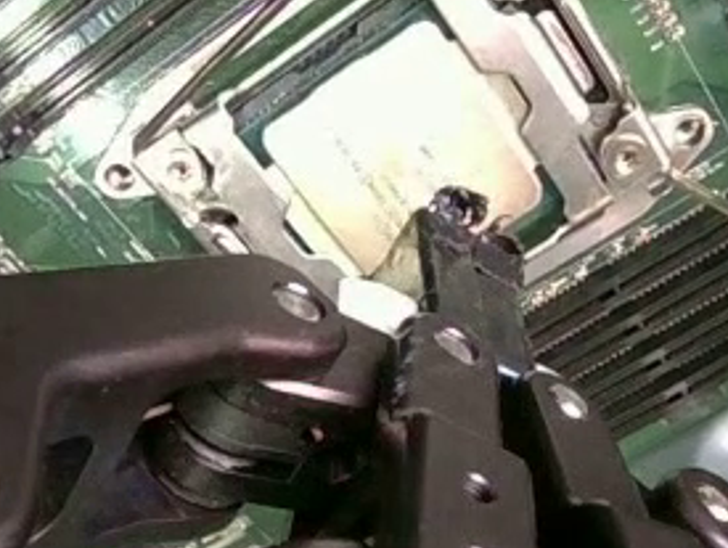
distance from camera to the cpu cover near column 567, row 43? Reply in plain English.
The cpu cover near column 567, row 43 sits 0.189 m from the camera.
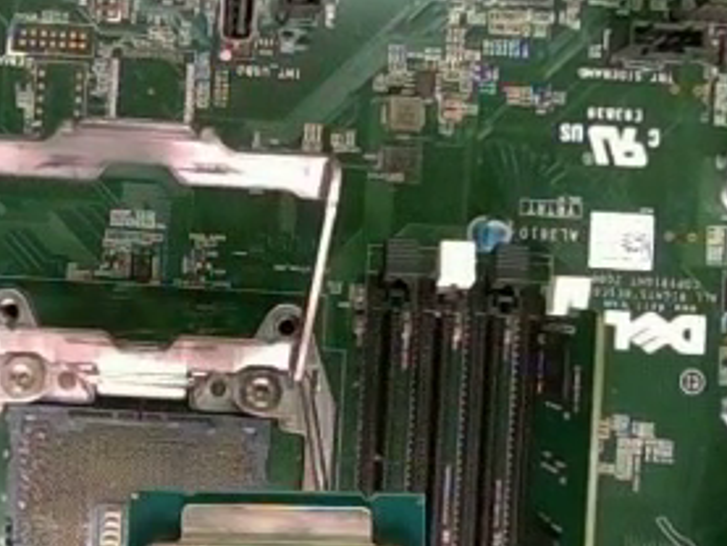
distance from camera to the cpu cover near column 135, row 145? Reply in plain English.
The cpu cover near column 135, row 145 sits 0.200 m from the camera.
